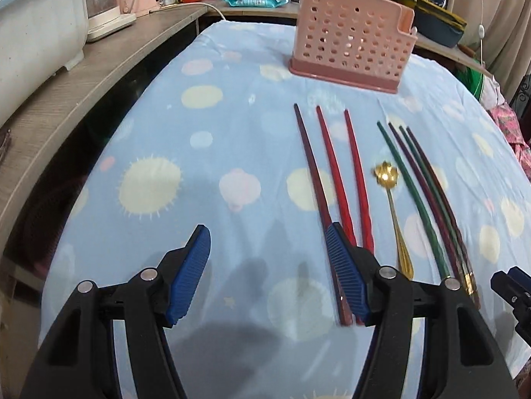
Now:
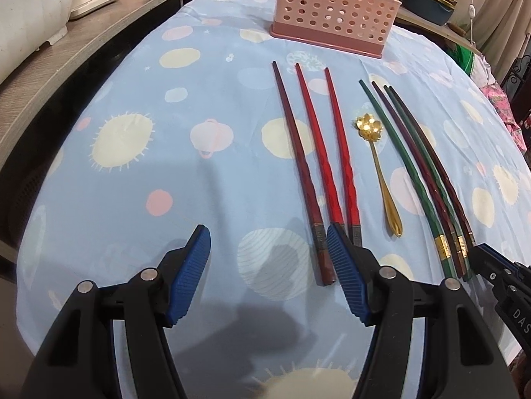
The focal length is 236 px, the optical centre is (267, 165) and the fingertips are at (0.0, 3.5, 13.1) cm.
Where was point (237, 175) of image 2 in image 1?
[265, 228]
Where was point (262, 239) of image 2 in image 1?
[288, 288]
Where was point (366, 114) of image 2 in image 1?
[384, 162]
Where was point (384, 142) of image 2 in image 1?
[399, 188]
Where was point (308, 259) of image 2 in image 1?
[329, 304]
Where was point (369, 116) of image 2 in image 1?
[387, 163]
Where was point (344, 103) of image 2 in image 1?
[363, 149]
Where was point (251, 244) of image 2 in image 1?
[279, 293]
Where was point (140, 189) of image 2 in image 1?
[169, 237]
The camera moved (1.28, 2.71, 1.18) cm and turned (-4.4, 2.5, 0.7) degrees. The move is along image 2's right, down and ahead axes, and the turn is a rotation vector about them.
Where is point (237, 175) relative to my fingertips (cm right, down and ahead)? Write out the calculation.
In image 1: (265, 228)
Lens distortion: small
With the camera's turn undone = (265, 228) rotated by (4.4, -2.5, -0.7) degrees = (255, 209)
Disparity in y = 209 - 175 = 34 px
Pixels from centre = 209 - 165 = 44 px
Depth = (focal length × move down - pixels from centre × move ahead) / disparity = (236 × 2.71 - 44 × 1.18) / 34 = (639.56 - 51.92) / 34 = 587.64 / 34 = 17.3 cm
Right of the camera = (x - centre x) × depth / focal length = (237 - 267) × 17.3 / 236 = -2.2 cm
Down from the camera = (y - centre y) × depth / focal length = (175 - 165) × 17.3 / 236 = 0.7 cm
From the fingertips = (right, down, depth) - fingertips = (-2.2, 0.7, 17.3) - (0.0, 3.5, 13.1) = (-2.2, -2.8, 4.2) cm
Between the fingers? no
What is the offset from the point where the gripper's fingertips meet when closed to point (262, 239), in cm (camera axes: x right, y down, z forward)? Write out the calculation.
In image 1: (288, 288)
Lens distortion: too large to triangulate
Depth by eye ≈ 14.2 cm
Right of the camera = (x - centre x) × depth / focal length = (262 - 267) × 14.2 / 236 = -0.3 cm
Down from the camera = (y - centre y) × depth / focal length = (239 - 165) × 14.2 / 236 = 4.5 cm
From the fingertips = (right, down, depth) - fingertips = (-0.3, 4.5, 14.2) - (0.0, 3.5, 13.1) = (-0.3, 1.0, 1.1) cm
Between the fingers? maybe
